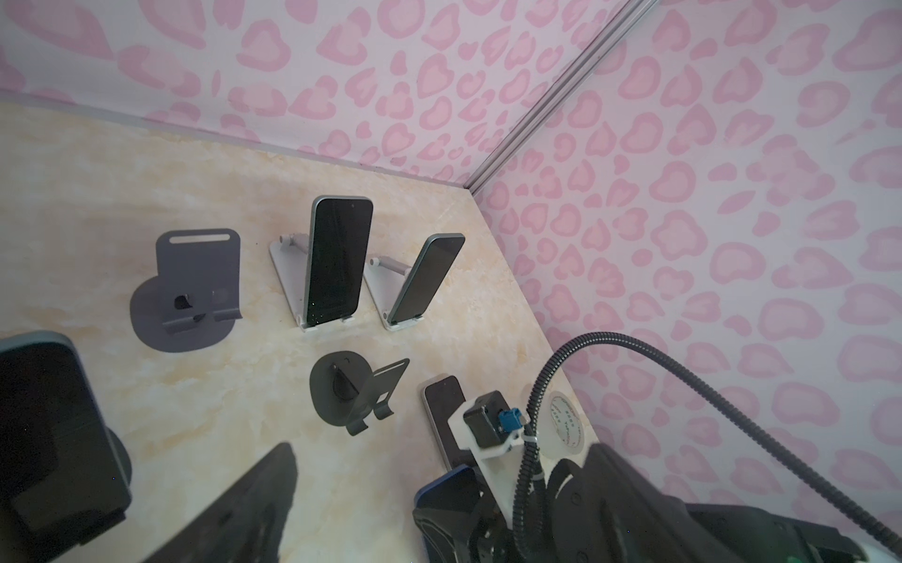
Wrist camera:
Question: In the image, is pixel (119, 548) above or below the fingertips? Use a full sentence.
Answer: Pixel (119, 548) appears below the fingertips in the image.

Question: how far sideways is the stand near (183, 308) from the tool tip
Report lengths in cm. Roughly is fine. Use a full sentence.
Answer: The TCP must translate sideways to align with the stand near (183, 308), by 22 centimeters to the left.

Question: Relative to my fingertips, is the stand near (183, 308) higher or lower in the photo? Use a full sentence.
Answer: In the photo, the stand near (183, 308) appears higher than the fingertips.

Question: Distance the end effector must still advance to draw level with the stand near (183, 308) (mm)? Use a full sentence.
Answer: To be level with the stand near (183, 308), the gripper must still advance 173 millimeters.

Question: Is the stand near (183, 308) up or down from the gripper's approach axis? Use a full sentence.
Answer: To aim directly at the stand near (183, 308), the end effector must shift, in its own frame, down.

